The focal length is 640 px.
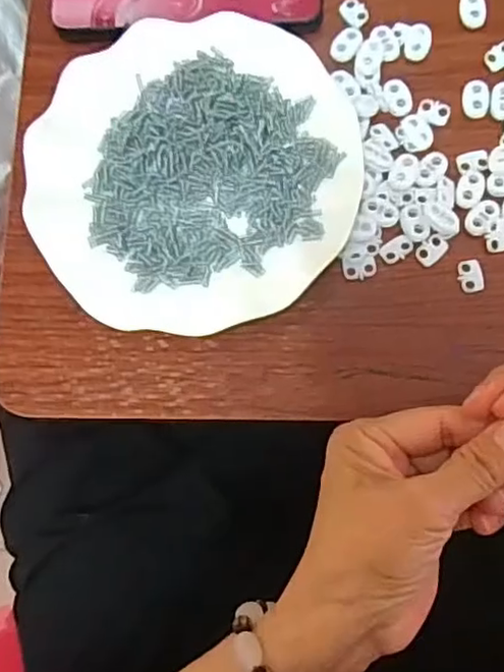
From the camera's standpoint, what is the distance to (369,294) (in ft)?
1.188

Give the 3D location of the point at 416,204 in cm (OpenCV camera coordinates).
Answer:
(9.5, -7.5, 36.6)

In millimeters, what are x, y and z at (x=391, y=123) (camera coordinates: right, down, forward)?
(83, -124, 382)

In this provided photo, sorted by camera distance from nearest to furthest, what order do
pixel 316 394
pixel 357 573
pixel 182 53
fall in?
pixel 357 573 → pixel 316 394 → pixel 182 53

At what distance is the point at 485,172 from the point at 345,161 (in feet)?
0.266

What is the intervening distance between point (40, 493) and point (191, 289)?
20.6cm

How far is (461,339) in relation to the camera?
348 millimetres

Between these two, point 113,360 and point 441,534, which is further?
point 113,360

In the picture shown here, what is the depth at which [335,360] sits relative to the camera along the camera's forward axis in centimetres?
35.5

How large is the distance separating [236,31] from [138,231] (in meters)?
0.130

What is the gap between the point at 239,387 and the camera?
360mm

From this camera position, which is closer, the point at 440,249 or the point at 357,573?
the point at 357,573

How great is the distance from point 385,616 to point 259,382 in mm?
160

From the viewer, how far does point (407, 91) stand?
0.385 metres

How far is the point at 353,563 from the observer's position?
0.224m

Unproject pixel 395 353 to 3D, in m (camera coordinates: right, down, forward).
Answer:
(0.081, 0.010, 0.351)

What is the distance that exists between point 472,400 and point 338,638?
0.108 meters

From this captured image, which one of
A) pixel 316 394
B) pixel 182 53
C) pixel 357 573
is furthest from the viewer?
pixel 182 53

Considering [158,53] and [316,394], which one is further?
[158,53]

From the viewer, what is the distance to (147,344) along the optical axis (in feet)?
1.220

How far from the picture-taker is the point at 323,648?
0.230 metres

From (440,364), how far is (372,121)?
0.150m

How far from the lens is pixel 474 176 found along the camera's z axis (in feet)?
1.202
